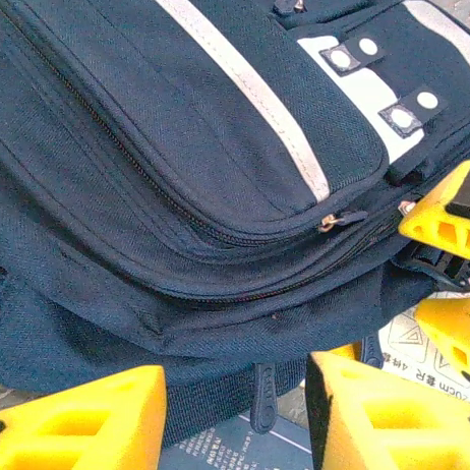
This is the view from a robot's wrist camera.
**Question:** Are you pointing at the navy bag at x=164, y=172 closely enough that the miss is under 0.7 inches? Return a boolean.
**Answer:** false

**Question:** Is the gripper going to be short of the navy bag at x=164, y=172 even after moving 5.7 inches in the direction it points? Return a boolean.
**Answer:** false

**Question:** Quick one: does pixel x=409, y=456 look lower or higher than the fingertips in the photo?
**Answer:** lower

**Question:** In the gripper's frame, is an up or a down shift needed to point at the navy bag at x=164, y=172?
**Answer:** up

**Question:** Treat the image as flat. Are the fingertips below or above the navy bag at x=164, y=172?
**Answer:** below

